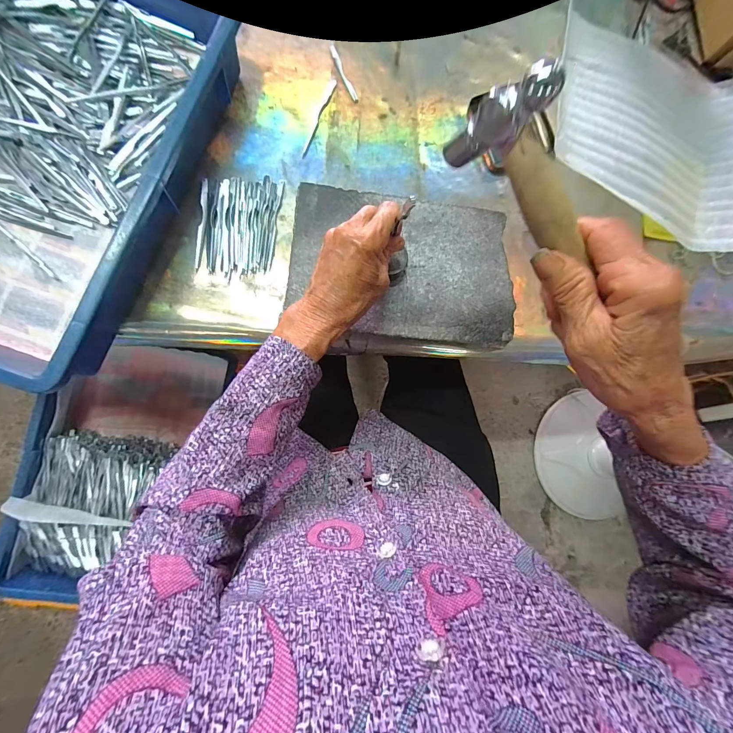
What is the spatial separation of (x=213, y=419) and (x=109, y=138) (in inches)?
13.74

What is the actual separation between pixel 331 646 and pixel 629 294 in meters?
0.225

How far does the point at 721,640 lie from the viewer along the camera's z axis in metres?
0.193

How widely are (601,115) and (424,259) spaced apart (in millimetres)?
351

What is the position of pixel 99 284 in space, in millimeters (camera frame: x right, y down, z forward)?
(-237, -73, 297)

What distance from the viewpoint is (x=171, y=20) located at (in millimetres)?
391

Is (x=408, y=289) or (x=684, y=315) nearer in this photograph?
(x=408, y=289)

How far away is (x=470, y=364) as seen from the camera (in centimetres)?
98.9

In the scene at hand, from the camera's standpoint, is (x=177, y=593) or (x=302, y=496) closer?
(x=177, y=593)

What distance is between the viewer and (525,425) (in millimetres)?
1010

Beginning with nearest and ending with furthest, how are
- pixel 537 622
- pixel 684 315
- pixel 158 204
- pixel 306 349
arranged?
pixel 537 622 < pixel 306 349 < pixel 158 204 < pixel 684 315

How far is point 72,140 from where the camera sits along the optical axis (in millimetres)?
359

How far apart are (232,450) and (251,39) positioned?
0.512m

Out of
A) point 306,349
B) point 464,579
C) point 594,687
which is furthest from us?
point 306,349

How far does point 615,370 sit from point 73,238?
0.506 metres

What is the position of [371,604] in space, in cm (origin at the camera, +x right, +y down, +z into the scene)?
(0.3, 13.4, 18.9)

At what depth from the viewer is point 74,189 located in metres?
0.359

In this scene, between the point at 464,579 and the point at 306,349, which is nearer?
the point at 464,579

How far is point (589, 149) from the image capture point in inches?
16.67

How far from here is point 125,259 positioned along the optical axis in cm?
31.2

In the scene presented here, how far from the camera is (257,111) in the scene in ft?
1.348

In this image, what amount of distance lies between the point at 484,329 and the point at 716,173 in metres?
0.474

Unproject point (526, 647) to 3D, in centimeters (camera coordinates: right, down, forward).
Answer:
(8.1, 14.3, 16.9)
